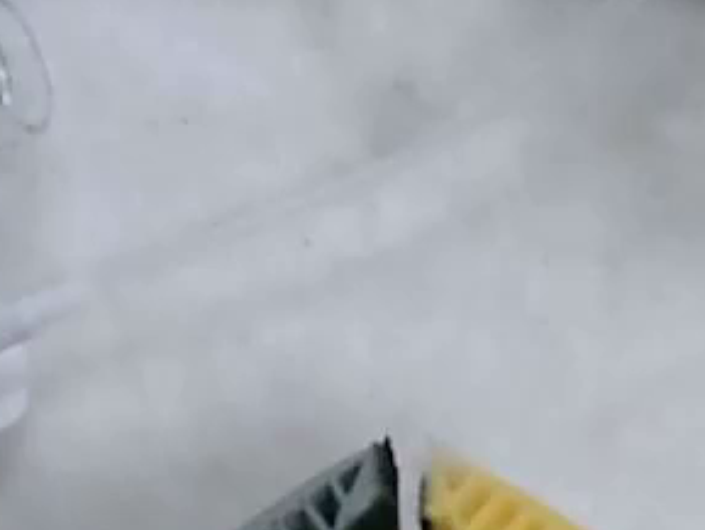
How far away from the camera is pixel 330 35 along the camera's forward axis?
6.99 inches

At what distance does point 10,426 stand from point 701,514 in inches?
4.17

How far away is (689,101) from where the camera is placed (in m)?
0.162

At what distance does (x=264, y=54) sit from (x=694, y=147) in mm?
69

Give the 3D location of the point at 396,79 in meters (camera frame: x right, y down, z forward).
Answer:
(0.007, -0.029, 0.173)

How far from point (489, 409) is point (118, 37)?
3.38 inches

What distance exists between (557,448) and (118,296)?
0.237ft

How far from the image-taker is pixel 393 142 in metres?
0.171

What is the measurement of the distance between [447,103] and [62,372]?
0.239 feet

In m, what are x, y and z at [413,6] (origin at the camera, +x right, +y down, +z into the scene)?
(0.010, -0.041, 0.175)

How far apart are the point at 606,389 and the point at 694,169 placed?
0.116 feet

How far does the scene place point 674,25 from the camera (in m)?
0.165

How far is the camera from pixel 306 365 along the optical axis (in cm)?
16.8

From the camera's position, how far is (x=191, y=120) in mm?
181

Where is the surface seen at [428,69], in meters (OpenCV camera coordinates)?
(0.012, -0.030, 0.172)

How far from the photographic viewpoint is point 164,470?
6.69 inches

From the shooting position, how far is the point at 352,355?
0.546ft

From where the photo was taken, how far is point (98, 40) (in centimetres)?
18.7
